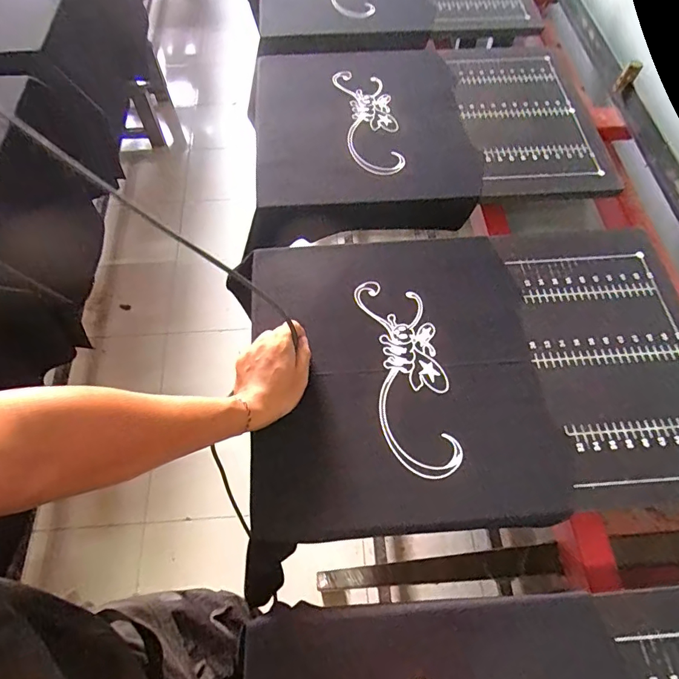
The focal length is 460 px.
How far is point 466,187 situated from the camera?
0.748 metres

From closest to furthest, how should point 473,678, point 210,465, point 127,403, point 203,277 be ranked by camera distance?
point 127,403
point 473,678
point 210,465
point 203,277

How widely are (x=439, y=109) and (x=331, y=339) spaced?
516 millimetres

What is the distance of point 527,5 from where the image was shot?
3.323 ft

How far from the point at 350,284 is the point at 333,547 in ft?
2.481

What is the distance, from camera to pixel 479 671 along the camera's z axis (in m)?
0.451

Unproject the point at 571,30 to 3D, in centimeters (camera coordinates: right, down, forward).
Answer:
(49.3, -65.6, 97.8)

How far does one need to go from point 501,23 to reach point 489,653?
1.163 m

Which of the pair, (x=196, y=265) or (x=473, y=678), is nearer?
(x=473, y=678)

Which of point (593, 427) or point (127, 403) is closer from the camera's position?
point (127, 403)

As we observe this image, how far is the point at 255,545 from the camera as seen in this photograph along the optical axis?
1.698 feet

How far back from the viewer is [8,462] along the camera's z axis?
0.285 meters

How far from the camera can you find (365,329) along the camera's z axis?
62.7cm

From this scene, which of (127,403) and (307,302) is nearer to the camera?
(127,403)

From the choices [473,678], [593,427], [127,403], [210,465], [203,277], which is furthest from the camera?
[203,277]

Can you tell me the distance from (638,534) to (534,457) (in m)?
0.210

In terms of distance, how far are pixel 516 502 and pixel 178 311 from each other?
1.490 metres

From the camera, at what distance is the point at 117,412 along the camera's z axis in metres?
0.356

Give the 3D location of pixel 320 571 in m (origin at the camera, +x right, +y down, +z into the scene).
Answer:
(-0.045, 0.545, 1.080)

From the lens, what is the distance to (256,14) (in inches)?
39.88

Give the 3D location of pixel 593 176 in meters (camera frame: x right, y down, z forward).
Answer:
(0.425, -0.273, 0.772)

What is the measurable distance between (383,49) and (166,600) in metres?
1.027

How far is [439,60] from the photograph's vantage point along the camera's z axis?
36.39 inches
